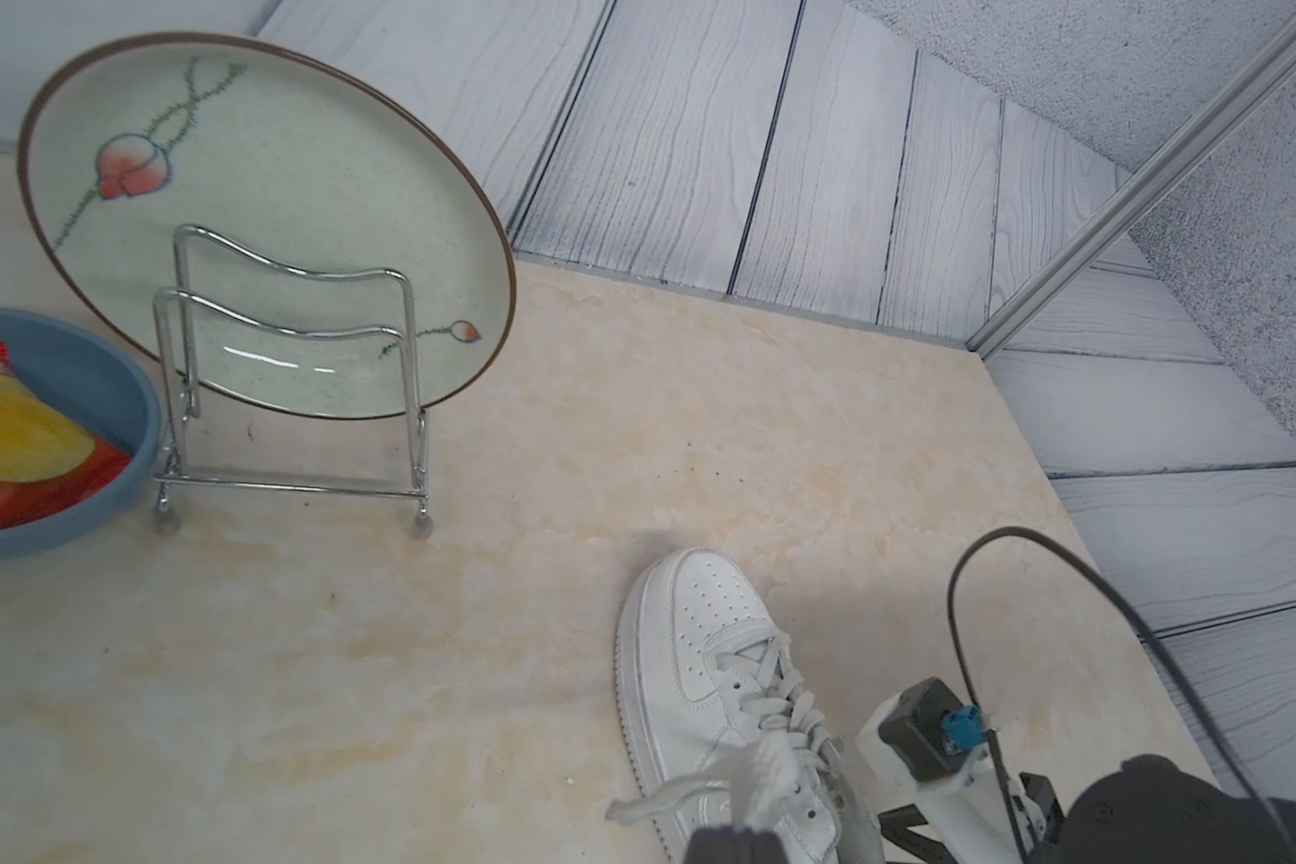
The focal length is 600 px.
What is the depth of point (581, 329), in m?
0.51
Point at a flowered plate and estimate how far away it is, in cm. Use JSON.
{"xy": [224, 134], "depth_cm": 21.1}
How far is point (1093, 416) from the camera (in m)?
0.76
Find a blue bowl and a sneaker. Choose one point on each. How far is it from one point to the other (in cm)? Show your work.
Blue bowl: pixel (82, 376), depth ≈ 28.7 cm
Sneaker: pixel (729, 744), depth ≈ 31.2 cm
Gap across the image ≈ 35.8 cm
Depth gap = 31.2 − 28.7 = 2.5 cm
Distance = √(gap across the image² + depth gap²) = √(35.8² + 2.5²) = 35.9 cm
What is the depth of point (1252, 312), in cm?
65.8
